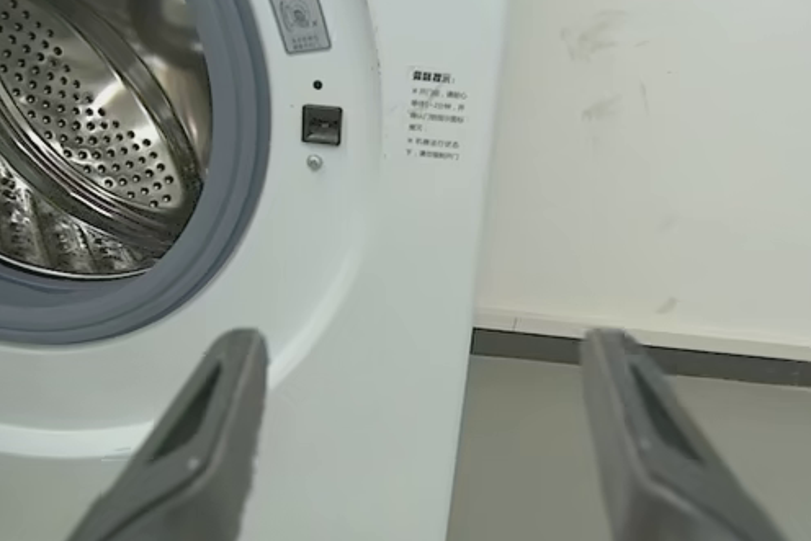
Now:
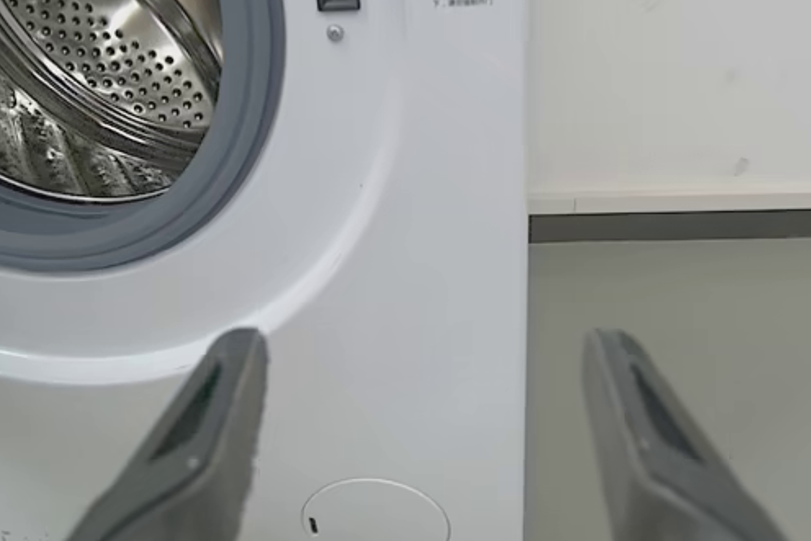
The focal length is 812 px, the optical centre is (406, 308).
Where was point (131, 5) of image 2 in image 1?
[117, 86]
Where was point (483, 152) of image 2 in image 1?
[436, 284]
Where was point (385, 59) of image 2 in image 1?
[357, 191]
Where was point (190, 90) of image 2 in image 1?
[162, 173]
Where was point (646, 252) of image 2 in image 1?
[578, 375]
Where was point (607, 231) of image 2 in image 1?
[543, 351]
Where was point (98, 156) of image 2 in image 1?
[63, 224]
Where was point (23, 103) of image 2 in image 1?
out of view
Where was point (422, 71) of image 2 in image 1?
[390, 206]
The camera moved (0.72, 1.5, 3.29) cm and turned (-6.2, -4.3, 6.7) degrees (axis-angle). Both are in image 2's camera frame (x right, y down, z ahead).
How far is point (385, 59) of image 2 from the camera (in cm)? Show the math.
In image 1: (357, 191)
Lens distortion: small
Corrected for the turn = (357, 191) rotated by (6.2, 4.3, -6.7) degrees = (399, 103)
Shift in y = 103 - 59 = 44 px
Pixels from centre = 103 - 308 = -205 px
Depth = (focal length * move down - pixels from centre * move ahead) / shift = (812 * 1.5 - (-205) * 3.29) / 44 = (1218 - (-674.45)) / 44 = 1892.45 / 44 = 43.0 cm
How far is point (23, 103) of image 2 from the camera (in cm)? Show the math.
In image 1: out of view, so can't triangulate
Estimated depth ≈ 82.2 cm
